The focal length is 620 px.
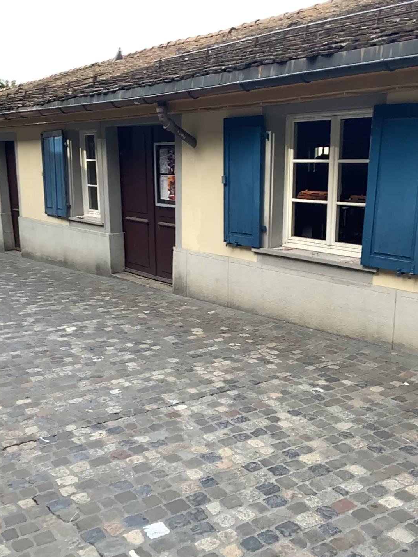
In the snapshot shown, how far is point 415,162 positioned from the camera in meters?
4.57

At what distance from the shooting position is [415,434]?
3523 mm

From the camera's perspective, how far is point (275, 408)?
12.9 ft

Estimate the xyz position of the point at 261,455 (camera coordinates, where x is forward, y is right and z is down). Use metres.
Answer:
(3.30, 0.28, 0.95)

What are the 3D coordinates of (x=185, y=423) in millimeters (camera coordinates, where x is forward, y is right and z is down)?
(3719, -145, 872)

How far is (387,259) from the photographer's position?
15.9 ft

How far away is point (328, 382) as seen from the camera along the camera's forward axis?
4.38 meters

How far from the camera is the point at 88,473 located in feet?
10.2

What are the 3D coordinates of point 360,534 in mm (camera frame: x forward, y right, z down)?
(2598, 644, 1087)

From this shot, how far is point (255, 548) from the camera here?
251 cm

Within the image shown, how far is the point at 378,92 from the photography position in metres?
4.83

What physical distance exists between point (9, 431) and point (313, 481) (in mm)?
1776

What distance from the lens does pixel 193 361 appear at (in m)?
4.95
